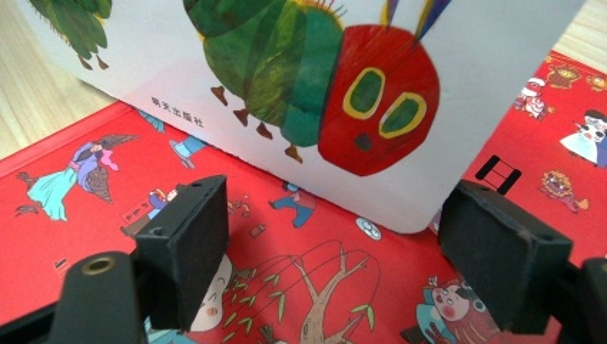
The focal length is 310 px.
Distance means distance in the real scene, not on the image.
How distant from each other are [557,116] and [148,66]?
0.161m

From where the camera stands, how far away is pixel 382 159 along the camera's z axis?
75 mm

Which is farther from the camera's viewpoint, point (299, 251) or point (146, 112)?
point (146, 112)

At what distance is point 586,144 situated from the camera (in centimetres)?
12.5

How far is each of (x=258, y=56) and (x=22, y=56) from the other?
0.176 meters

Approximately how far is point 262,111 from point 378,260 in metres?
0.059

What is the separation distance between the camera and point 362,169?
0.081 meters

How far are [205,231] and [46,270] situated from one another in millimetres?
65

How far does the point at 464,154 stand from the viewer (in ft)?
0.211

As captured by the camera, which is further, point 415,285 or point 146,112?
point 146,112

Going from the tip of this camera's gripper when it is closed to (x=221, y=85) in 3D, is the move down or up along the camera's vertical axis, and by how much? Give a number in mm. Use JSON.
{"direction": "up", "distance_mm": 32}

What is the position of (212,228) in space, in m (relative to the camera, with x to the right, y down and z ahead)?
(-0.023, 0.014, 0.078)

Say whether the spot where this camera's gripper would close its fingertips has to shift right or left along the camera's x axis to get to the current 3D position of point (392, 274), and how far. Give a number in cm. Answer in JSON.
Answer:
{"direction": "right", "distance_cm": 1.9}

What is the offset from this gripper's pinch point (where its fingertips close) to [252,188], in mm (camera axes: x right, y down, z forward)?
(-27, 0, 1)

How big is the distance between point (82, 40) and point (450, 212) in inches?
5.09

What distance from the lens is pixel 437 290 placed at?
0.095m

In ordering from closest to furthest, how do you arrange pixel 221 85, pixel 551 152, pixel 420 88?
pixel 420 88, pixel 221 85, pixel 551 152

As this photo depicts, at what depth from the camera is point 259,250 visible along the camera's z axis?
0.102 metres

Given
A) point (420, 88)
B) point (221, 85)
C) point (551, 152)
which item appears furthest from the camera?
point (551, 152)

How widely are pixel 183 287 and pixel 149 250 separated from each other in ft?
0.035

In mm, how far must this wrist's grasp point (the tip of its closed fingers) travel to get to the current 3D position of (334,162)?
21

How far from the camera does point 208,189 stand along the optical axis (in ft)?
0.260

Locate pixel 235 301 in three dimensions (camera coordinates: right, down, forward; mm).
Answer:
(-20, 39, 93)

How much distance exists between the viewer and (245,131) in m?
0.095

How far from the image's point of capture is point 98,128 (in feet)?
0.426

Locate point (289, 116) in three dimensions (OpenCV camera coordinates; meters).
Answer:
(-0.004, -0.016, 0.089)

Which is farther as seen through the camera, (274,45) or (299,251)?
(299,251)
